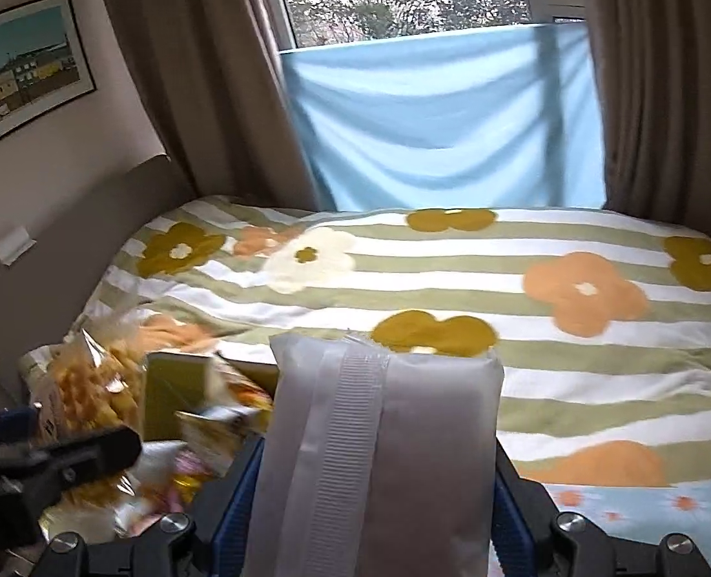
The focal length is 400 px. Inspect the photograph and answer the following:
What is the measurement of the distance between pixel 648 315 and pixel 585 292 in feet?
0.51

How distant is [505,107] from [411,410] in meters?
1.37

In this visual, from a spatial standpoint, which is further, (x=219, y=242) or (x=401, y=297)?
(x=219, y=242)

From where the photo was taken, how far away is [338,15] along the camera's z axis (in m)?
1.19

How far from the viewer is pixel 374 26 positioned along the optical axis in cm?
118.7

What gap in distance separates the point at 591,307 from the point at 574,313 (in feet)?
0.15

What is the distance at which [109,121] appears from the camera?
1.26 metres

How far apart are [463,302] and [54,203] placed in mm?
1358

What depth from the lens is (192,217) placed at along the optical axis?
4.504 ft

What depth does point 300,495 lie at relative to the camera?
85 millimetres

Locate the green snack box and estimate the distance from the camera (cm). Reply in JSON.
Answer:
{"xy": [175, 384], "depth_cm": 43.6}

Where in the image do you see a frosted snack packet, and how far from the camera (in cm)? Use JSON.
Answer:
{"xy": [375, 497], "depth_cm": 8.3}

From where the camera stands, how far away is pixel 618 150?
0.96 m

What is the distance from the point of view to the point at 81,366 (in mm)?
146

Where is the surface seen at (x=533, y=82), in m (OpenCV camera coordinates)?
(0.576, -0.709, 1.097)

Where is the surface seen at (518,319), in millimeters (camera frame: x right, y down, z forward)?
(336, 58, 766)

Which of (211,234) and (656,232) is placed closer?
(656,232)

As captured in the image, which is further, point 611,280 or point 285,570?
point 611,280

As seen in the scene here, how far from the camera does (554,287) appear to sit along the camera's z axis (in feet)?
2.65
